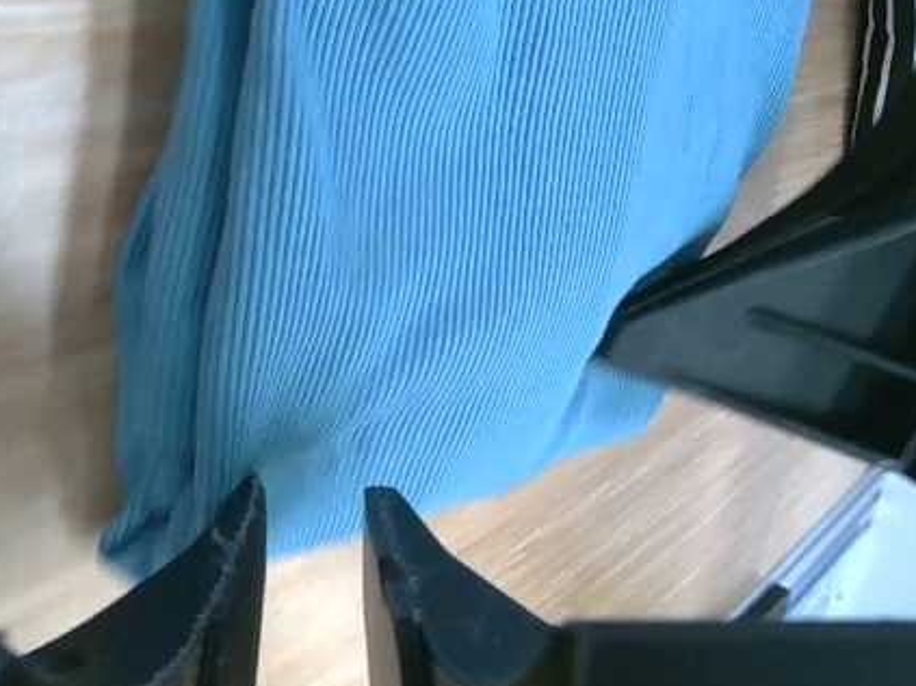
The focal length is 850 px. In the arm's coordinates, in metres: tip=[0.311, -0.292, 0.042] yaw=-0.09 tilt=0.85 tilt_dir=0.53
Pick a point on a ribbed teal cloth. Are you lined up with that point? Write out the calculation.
Ribbed teal cloth: at (477, 91)
Where the gripper would land if lowered vertically: (293, 484)
Gap right in the image ≈ 0.037 m
Gap up in the image ≈ 0.066 m
Image right, in the arm's axes = (cos(yaw), sin(yaw)) = (cos(-0.09), sin(-0.09)) = (0.996, -0.090)
Image up, in the arm's axes = (-sin(yaw), cos(yaw)) = (0.090, 0.996)
Move = gap right * image right + gap up * image up = 0.037 * (0.996, -0.090) + 0.066 * (0.090, 0.996) = (0.043, 0.062) m
New position = tip + move = (0.311, -0.292) + (0.043, 0.062) = (0.354, -0.230) m
Distance to move = sqrt(0.043^2 + 0.062^2) = 0.075 m
Lined up (within 0.02 m)? 0.075 >= 0.02, so no
